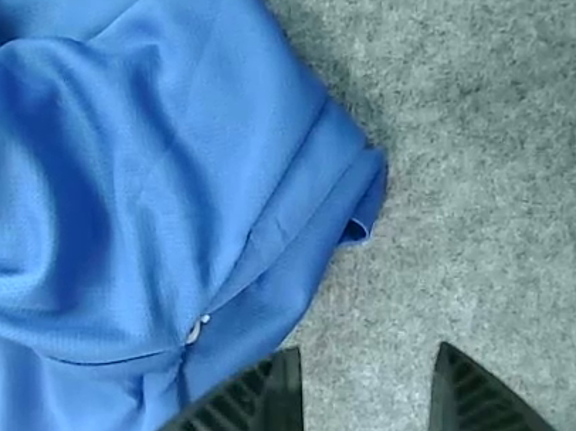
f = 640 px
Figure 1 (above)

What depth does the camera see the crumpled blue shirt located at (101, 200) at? 209 millimeters
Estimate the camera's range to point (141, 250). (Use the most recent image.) 201 millimeters
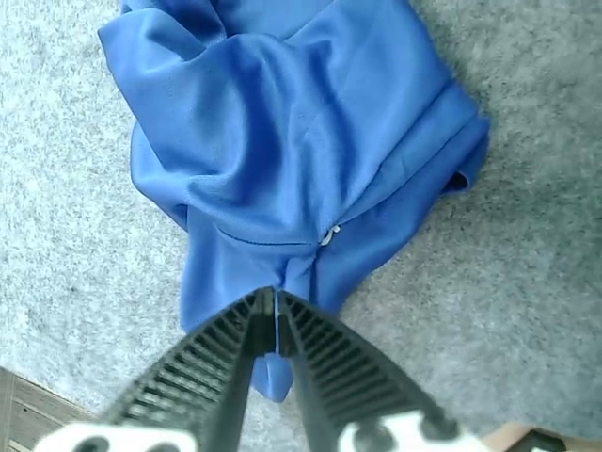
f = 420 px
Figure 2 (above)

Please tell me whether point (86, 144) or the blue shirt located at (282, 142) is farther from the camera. Point (86, 144)
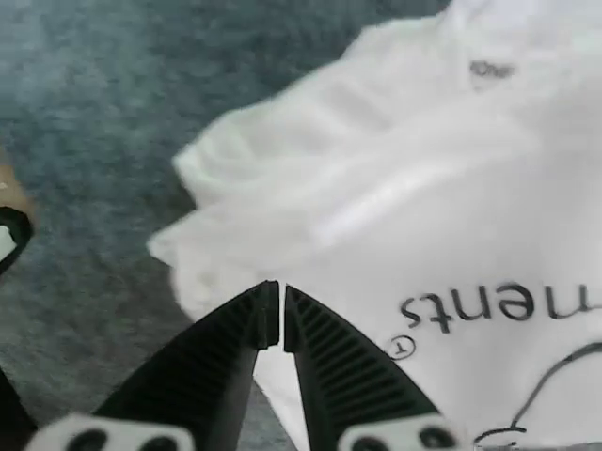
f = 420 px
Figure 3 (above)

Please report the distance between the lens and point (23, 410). 223 millimeters
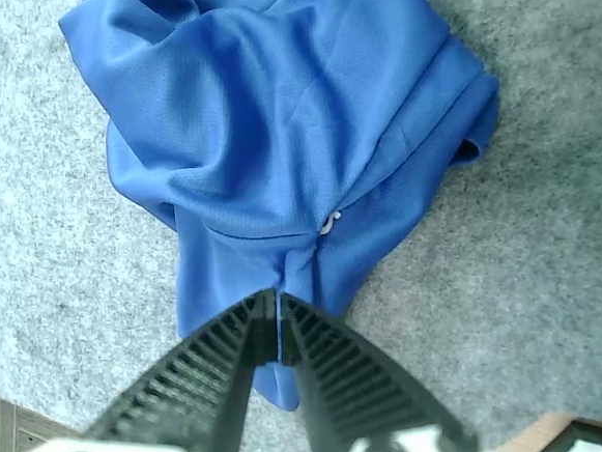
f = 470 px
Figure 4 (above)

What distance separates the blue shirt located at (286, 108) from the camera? 187 millimeters
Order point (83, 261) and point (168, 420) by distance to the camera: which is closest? Point (168, 420)
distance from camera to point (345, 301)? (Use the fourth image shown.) 198 millimeters
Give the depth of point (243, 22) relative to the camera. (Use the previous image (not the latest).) 124 millimeters
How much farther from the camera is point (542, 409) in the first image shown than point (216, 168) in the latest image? 51 millimeters
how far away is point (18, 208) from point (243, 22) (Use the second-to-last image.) 113 millimeters
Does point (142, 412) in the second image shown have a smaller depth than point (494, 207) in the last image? Yep
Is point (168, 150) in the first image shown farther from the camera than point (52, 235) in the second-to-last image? Yep
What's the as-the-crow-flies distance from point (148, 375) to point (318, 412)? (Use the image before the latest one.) 36 millimeters
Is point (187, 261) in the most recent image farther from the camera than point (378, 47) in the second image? Yep
